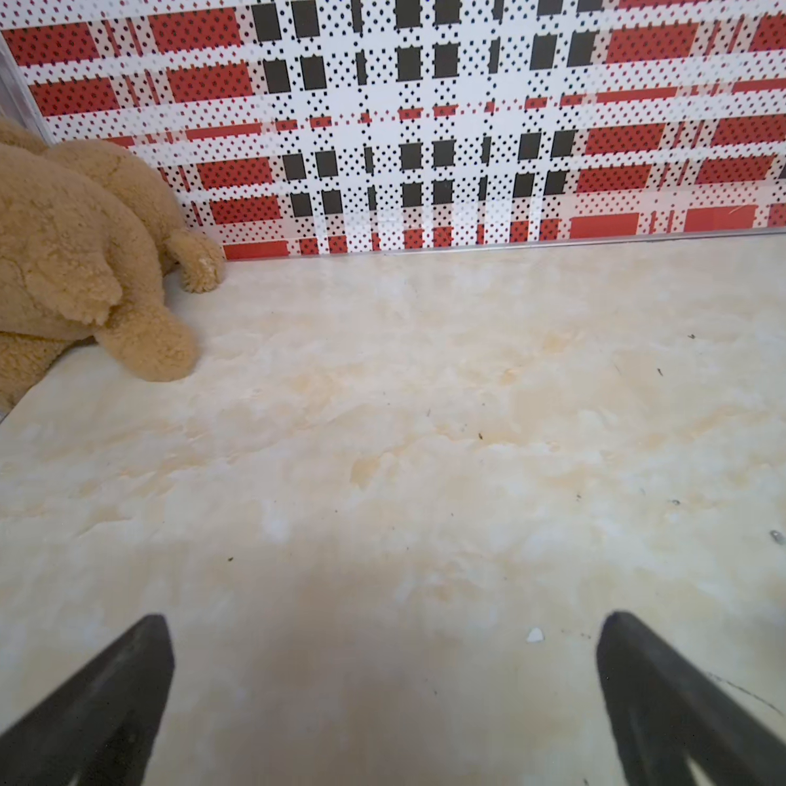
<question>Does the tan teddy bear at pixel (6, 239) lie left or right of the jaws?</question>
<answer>left</answer>
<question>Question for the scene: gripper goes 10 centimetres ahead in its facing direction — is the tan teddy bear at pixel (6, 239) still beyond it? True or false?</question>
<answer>true</answer>
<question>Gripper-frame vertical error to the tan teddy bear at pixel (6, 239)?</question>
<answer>4.9 centimetres up</answer>
